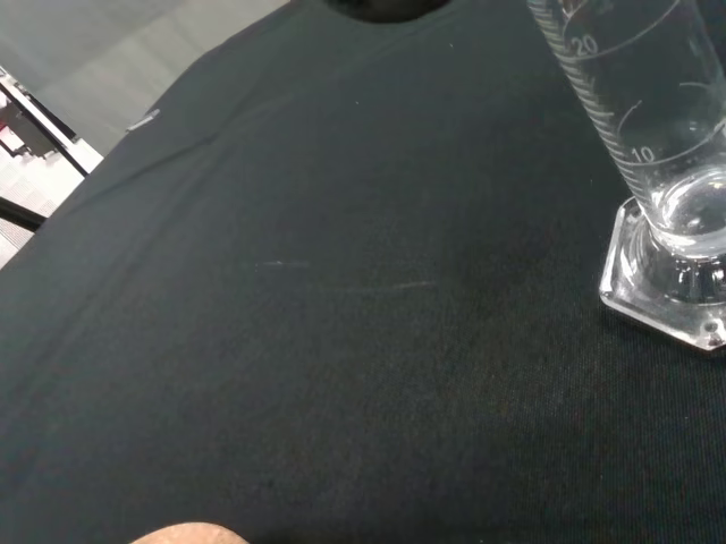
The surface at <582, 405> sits 16.7 cm from the camera.
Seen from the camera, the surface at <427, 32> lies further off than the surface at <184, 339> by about 12.9 cm.
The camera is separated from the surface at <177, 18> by 187.2 cm.
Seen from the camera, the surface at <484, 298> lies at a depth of 21.7 cm.
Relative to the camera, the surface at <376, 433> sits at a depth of 20.0 cm.
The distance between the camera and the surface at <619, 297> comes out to 18.3 cm.
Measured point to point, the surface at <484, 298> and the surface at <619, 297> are 4.5 cm apart.
